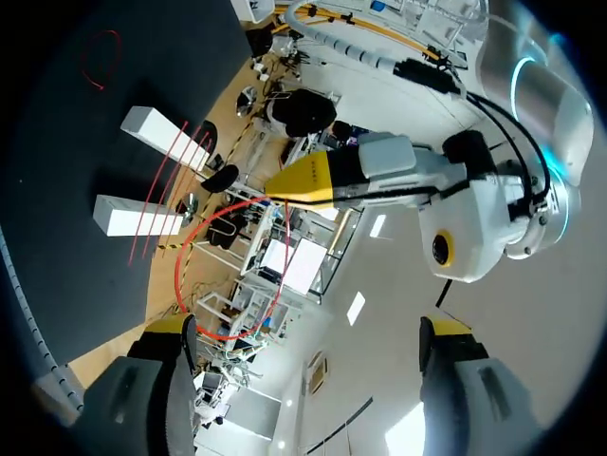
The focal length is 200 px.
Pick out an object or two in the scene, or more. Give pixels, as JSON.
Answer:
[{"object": "small red ring", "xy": [100, 58]}]

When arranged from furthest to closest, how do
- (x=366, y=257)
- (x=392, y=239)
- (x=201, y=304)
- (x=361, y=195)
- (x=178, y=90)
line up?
(x=366, y=257)
(x=392, y=239)
(x=201, y=304)
(x=178, y=90)
(x=361, y=195)

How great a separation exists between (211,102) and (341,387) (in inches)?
135.22

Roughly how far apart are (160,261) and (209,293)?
1.72 metres

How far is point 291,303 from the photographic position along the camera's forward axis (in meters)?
4.77

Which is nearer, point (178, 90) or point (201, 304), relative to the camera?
point (178, 90)

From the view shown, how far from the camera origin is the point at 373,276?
144.10 inches

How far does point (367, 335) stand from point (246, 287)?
3.06 meters

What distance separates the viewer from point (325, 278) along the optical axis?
21.178ft

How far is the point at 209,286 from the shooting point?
9.922ft

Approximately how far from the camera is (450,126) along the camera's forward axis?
6.802ft

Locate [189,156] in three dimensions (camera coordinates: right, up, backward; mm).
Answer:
(-323, 206, -444)

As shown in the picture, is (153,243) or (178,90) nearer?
(178,90)

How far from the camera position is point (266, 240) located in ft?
8.07

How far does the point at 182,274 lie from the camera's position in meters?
2.08

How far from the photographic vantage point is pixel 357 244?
6.05m

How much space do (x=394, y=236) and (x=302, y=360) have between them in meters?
4.05

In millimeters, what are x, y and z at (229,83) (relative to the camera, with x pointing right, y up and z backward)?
(-283, 532, -525)
